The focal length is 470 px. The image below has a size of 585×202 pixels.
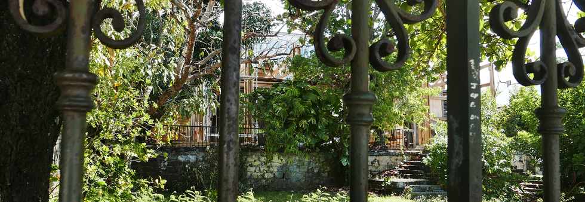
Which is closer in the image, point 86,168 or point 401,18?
point 401,18

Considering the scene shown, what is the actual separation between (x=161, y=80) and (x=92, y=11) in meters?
10.1

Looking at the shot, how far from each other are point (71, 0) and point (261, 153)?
38.8 feet

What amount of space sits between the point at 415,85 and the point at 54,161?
9.90 metres

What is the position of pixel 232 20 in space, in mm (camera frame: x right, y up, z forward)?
(-135, 182, 1067)

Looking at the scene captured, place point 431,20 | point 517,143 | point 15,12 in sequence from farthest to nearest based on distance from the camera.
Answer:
point 517,143 > point 431,20 > point 15,12

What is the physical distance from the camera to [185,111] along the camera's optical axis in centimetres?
1055

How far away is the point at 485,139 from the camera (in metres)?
10.4

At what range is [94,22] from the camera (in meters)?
1.03

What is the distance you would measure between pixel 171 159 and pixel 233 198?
11.7 m

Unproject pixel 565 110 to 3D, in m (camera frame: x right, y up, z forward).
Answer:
(0.92, -0.03, 1.61)

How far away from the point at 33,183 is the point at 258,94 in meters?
10.5

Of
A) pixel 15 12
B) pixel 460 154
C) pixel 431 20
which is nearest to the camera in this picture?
pixel 15 12

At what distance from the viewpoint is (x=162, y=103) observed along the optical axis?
9.12m

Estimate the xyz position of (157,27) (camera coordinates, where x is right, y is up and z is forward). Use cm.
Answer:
(-353, 193, 1241)

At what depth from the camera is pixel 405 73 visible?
477 inches

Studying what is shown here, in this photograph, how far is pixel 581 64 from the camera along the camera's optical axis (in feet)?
5.18

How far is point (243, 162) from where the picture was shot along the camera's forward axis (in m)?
12.4

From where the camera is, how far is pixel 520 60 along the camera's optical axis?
1.42 m

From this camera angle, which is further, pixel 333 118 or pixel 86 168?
pixel 333 118

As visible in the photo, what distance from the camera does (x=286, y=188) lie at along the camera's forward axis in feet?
42.4

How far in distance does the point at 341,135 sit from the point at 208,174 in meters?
3.70

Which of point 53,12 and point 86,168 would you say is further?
point 86,168
